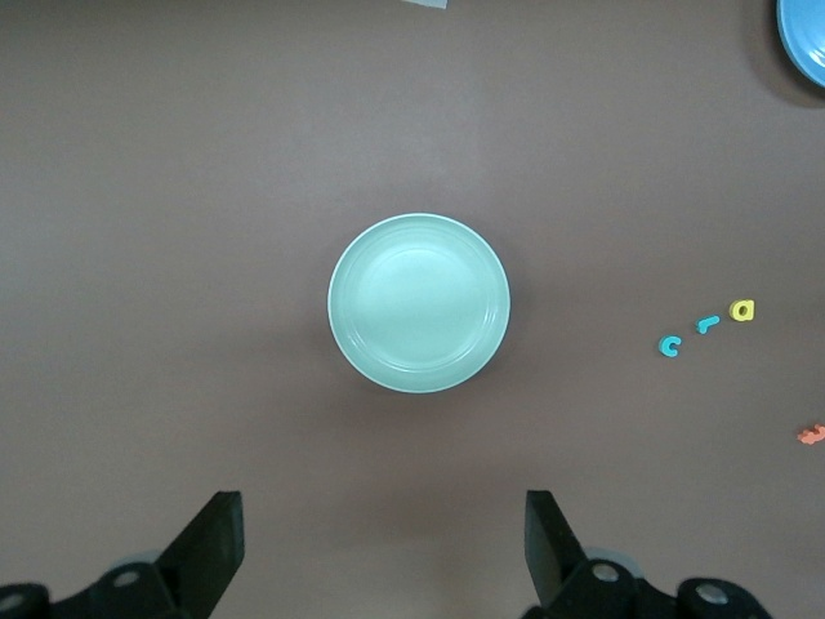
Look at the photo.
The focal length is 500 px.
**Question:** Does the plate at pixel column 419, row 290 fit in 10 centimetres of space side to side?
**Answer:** nope

